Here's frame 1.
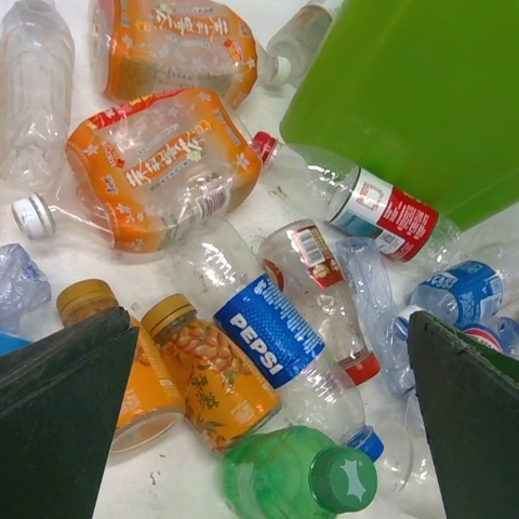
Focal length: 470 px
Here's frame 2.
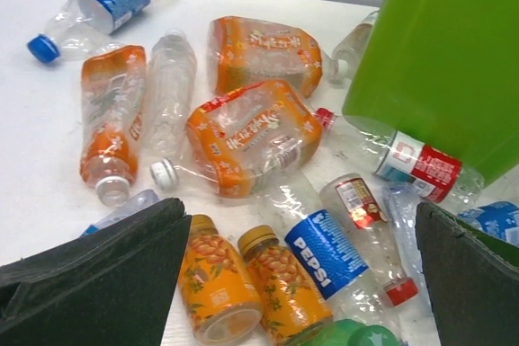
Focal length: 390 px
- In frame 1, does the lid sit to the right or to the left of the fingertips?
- Right
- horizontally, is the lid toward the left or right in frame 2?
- Right
